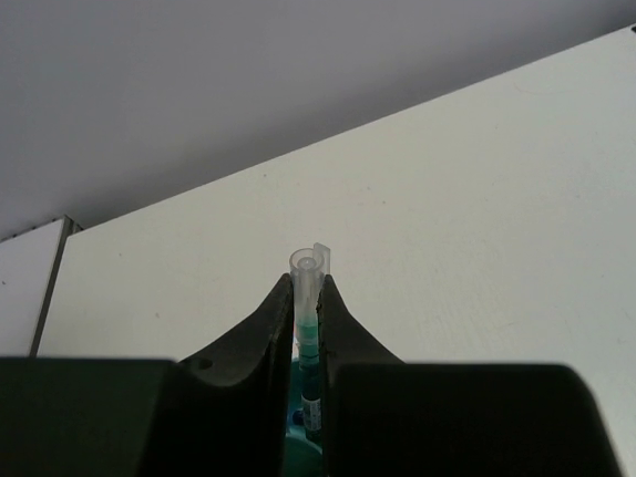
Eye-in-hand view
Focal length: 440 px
Q: How far back from the lens is point (526, 328)?
A: ~296 mm
Q: Nearer to camera: point (33, 173), or point (609, 250)?
A: Point (609, 250)
Q: Camera-to-point (350, 158) range?
A: ~448 mm
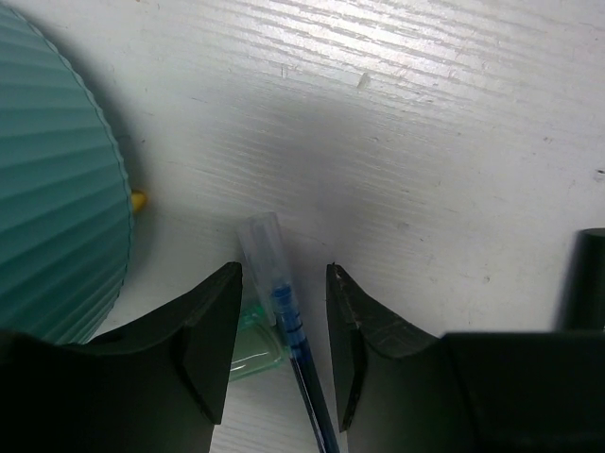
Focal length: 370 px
Q: How far back from the lens is the ribbed teal organiser @ (52, 188)?
A: ~89 mm
Q: Nearer to camera: point (568, 48), or point (130, 181)?
A: Point (568, 48)
Q: Camera-to-point (547, 86) range?
A: ~125 mm
